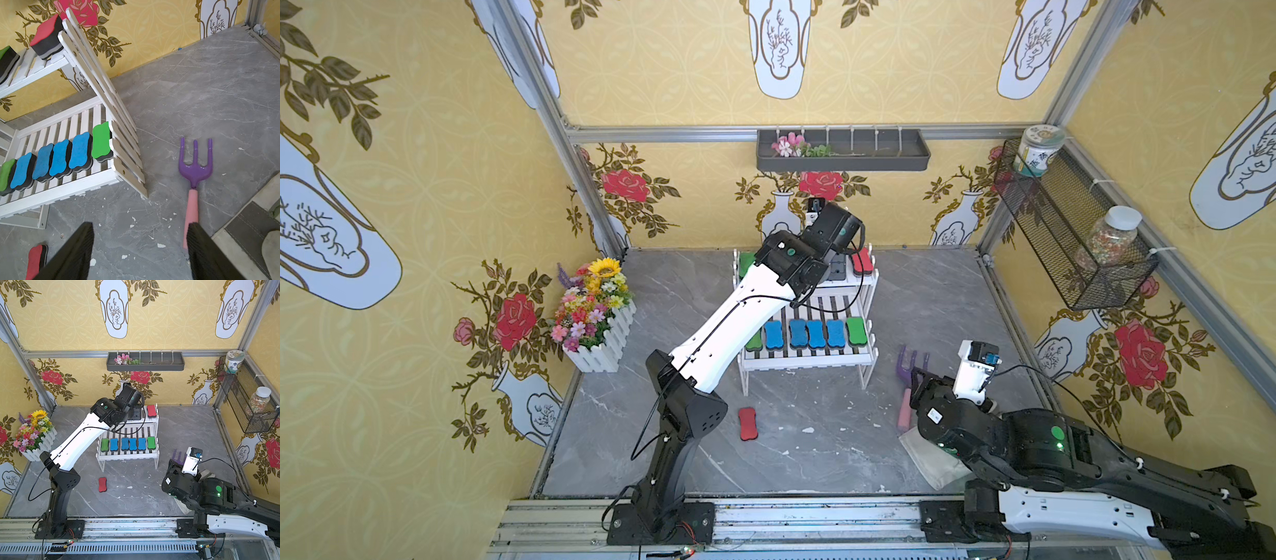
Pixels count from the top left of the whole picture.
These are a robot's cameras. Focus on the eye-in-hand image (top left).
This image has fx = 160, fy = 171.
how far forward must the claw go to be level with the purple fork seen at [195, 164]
0.234 meters
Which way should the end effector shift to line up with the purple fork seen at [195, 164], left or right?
right
